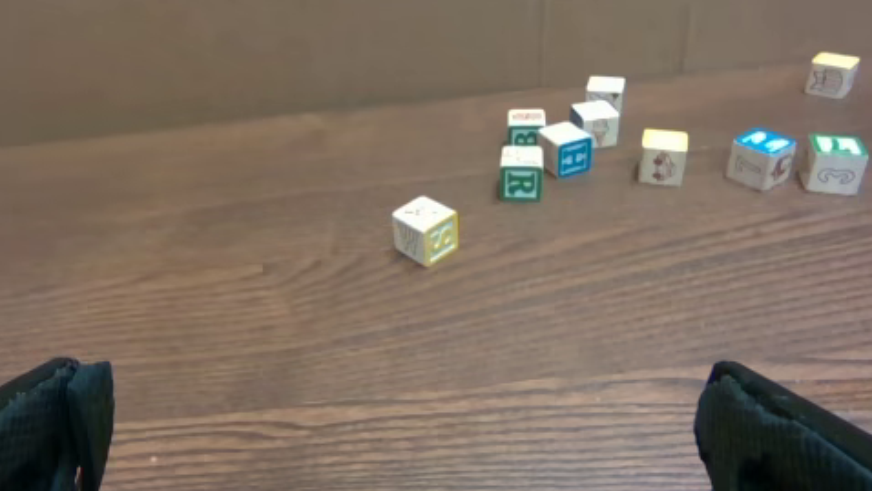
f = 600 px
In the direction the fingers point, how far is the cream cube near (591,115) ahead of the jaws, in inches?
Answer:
15.4 in
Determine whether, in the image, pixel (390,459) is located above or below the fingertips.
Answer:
below
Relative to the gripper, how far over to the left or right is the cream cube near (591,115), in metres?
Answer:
0.172 m right
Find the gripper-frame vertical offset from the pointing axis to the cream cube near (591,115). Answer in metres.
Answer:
0.091 m down
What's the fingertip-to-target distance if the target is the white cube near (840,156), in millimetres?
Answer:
436 mm
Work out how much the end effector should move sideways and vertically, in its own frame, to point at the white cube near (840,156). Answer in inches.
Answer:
12.2 in right and 3.3 in down
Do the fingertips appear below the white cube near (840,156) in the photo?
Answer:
yes
